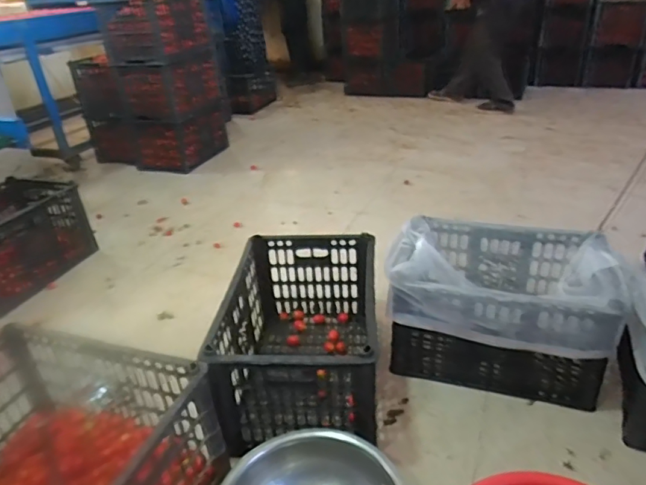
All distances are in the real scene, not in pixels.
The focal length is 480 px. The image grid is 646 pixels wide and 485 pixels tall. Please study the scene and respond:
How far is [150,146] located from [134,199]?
297mm

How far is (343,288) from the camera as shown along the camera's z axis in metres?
1.323

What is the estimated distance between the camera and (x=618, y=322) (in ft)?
3.138

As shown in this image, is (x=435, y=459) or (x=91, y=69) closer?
(x=435, y=459)

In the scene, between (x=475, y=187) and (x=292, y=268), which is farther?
(x=475, y=187)

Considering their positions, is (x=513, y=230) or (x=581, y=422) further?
(x=513, y=230)

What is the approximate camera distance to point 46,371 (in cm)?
98.8

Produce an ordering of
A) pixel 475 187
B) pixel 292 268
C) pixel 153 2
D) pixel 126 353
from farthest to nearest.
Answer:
pixel 153 2 → pixel 475 187 → pixel 292 268 → pixel 126 353

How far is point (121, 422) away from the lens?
0.966 meters

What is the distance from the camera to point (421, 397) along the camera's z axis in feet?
3.713

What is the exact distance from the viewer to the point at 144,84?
7.512 ft

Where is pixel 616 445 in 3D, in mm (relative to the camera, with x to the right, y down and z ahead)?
(609, 420, 999)

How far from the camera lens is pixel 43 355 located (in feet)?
3.218

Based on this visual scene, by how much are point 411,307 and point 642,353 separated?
1.471 feet

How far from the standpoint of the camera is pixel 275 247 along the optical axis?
50.76 inches

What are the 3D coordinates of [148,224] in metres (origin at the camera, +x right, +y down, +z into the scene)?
(-0.730, -0.077, 2.017)

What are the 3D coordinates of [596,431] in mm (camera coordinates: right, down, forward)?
(586, 403, 1032)

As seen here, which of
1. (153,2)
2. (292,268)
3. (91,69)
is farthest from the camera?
(91,69)

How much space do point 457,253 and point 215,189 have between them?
138.1cm

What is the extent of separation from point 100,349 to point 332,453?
0.470 metres

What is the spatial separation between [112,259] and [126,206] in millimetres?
642

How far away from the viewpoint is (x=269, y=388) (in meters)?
0.925

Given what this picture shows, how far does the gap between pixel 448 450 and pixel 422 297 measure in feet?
1.066
